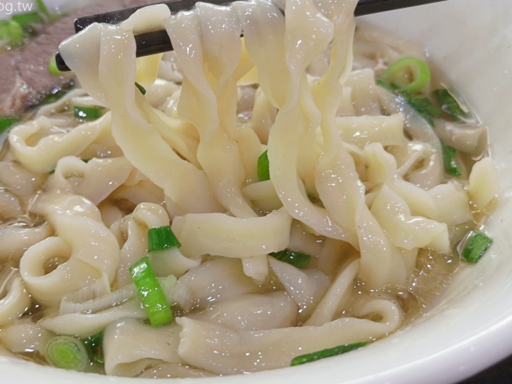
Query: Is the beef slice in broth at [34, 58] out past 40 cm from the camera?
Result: No.
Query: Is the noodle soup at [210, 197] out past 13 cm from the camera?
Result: Yes.
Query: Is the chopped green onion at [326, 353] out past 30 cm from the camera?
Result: No.
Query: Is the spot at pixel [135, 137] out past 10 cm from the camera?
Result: Yes.
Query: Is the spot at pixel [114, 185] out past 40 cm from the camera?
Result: No.
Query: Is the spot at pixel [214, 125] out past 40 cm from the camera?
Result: No.
